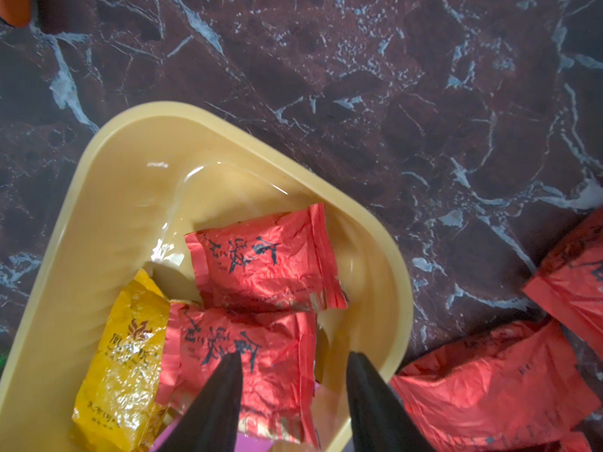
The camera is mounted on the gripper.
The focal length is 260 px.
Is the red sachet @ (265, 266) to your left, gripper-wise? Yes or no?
yes
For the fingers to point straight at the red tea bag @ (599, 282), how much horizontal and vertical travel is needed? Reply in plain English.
The offset is 15.5 centimeters right and 0.2 centimeters up.
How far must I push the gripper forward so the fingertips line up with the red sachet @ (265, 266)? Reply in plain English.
About 5.4 centimeters, forward only.
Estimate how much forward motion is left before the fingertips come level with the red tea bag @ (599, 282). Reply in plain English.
About 4.3 centimeters.
